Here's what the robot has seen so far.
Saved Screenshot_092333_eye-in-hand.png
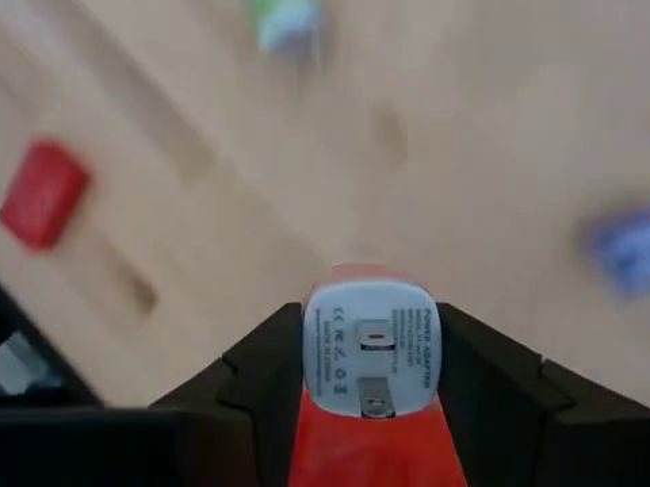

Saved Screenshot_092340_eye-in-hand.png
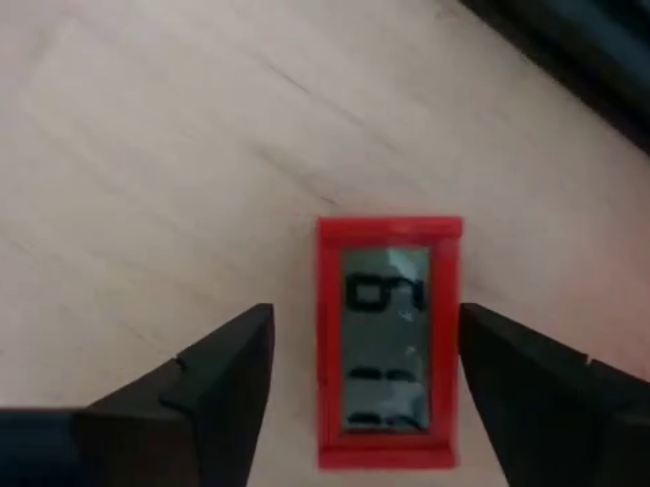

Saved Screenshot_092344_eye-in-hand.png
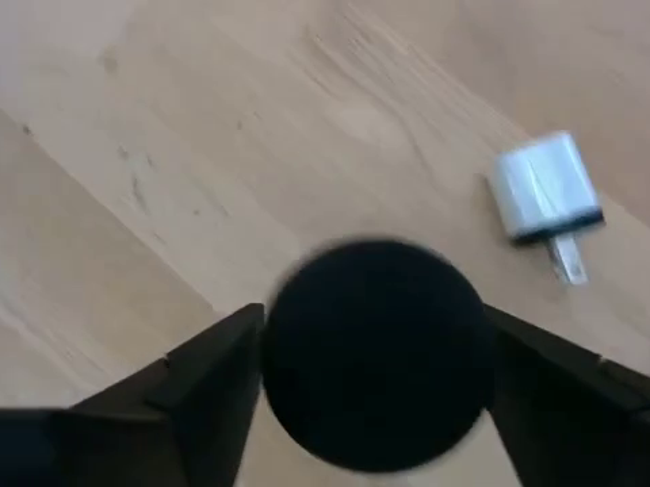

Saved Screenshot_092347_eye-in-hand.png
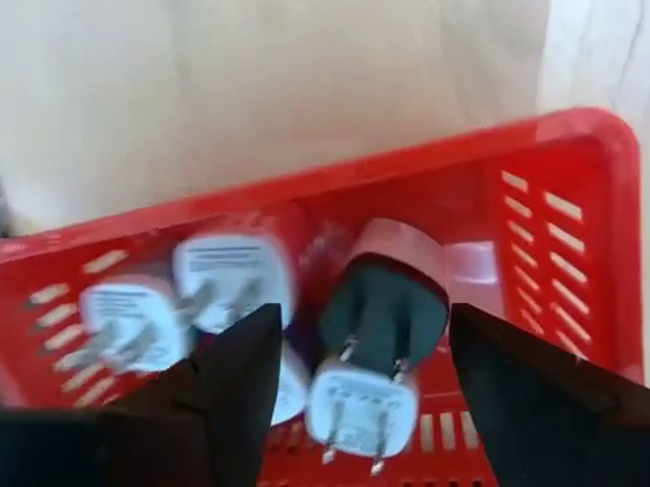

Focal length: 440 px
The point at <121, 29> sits 12.8 centimeters from the camera.
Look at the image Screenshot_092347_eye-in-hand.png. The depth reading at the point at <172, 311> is 11.5 centimeters.
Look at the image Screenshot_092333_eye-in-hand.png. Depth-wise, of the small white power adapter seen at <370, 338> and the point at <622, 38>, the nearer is the small white power adapter seen at <370, 338>.
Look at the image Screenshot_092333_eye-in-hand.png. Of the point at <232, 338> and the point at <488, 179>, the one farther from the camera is the point at <232, 338>.
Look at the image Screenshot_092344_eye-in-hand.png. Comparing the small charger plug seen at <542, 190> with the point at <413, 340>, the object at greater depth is the small charger plug seen at <542, 190>.
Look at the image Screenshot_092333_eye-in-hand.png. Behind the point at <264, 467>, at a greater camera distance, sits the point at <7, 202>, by 19.7 centimeters.
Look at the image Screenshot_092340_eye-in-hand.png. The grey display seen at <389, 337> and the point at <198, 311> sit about 4.9 centimeters from each other.
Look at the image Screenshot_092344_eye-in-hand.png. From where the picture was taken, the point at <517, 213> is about 15.3 centimeters away.
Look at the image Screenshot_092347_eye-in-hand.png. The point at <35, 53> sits 13.5 centimeters from the camera.
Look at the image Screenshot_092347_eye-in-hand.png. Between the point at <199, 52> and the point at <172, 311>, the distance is 7.4 centimeters.
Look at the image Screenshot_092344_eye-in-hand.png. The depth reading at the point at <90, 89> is 19.9 centimeters.
